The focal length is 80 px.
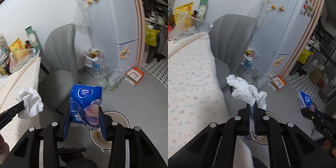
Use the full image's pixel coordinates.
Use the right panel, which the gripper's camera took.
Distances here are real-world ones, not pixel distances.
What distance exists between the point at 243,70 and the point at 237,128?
1.079 meters

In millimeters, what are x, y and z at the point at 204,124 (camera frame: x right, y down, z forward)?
(-97, 84, 126)

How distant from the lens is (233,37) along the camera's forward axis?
22.14 inches

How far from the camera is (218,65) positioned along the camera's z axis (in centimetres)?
66.9

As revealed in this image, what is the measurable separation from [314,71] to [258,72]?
2.262m

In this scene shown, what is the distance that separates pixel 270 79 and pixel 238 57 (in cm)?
60.2

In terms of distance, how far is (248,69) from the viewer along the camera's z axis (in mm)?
1041

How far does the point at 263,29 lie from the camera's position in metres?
0.866

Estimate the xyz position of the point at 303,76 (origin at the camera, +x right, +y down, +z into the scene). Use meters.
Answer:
(1.543, -0.208, 2.006)

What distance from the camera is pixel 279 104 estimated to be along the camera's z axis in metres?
1.137

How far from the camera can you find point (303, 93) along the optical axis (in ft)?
0.572

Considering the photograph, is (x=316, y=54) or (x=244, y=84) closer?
(x=244, y=84)

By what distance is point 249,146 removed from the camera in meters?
0.672

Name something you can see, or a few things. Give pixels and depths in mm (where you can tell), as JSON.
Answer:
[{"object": "crumpled tissue", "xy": [247, 90], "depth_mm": 136}, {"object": "worktop", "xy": [180, 77]}]

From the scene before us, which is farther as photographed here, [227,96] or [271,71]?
[271,71]

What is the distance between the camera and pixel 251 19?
0.462 meters

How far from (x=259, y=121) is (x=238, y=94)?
66 millimetres

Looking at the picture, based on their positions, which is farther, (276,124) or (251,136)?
(251,136)
